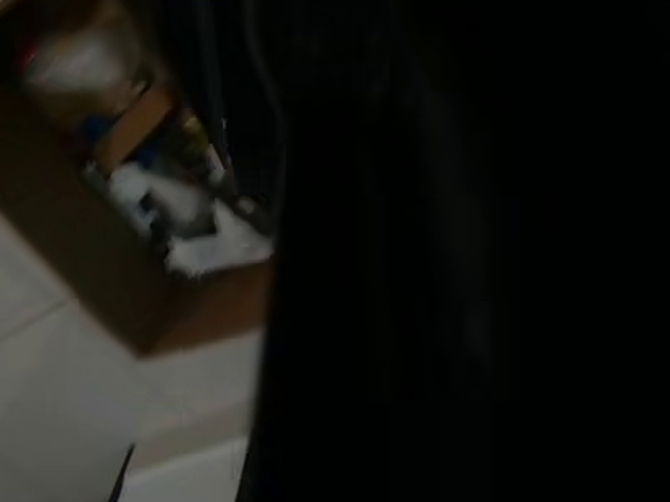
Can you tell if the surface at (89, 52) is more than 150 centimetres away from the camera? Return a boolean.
false
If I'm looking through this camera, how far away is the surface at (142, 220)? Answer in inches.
33.9 inches
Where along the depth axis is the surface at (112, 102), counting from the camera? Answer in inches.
29.7 inches
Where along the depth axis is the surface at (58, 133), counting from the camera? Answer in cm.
78.5 centimetres
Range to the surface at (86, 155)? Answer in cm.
79.7 centimetres
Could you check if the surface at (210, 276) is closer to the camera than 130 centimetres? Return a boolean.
true
